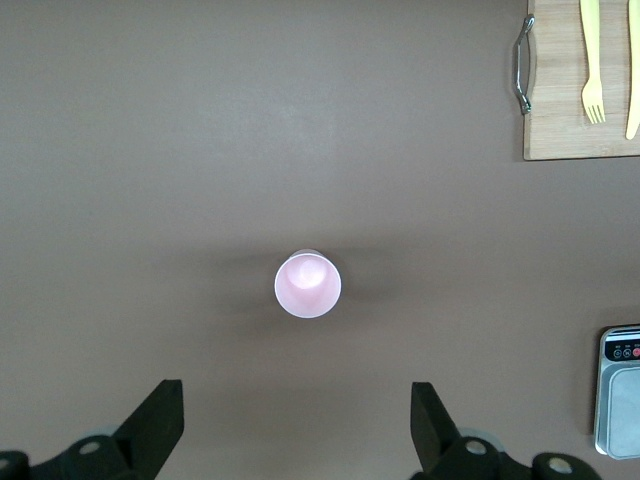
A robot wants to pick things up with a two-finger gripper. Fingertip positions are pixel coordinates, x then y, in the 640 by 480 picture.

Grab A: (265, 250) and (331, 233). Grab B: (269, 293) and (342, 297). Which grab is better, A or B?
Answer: B

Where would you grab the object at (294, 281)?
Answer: [[271, 288], [344, 279]]

